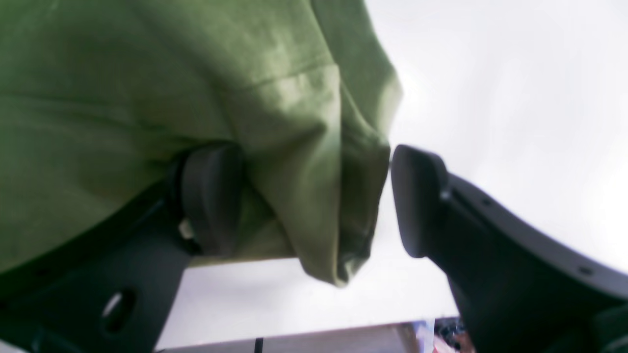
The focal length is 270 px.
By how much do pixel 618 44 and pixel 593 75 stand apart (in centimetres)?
1.7

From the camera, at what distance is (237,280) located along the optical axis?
0.142 m

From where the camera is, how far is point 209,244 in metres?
0.083

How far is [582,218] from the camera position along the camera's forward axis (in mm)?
153

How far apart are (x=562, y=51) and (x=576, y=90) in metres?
0.022

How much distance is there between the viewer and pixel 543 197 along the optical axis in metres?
0.145

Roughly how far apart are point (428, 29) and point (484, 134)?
5.7 cm

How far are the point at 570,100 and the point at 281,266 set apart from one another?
0.168m

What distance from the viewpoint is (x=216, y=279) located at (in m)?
0.140

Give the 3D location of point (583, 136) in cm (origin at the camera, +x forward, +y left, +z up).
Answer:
(13.8, -14.0, 2.1)

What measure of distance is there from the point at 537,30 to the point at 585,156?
74 millimetres

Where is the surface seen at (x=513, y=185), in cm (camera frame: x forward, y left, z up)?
(14.1, -10.6, -0.4)

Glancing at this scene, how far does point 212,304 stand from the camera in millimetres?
143

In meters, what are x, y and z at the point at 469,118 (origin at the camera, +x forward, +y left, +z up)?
(0.129, -0.075, 0.028)

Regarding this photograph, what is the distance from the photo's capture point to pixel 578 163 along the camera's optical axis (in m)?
0.142

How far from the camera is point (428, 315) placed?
0.163 m

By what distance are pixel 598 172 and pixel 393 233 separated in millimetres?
118

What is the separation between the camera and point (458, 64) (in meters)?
0.122
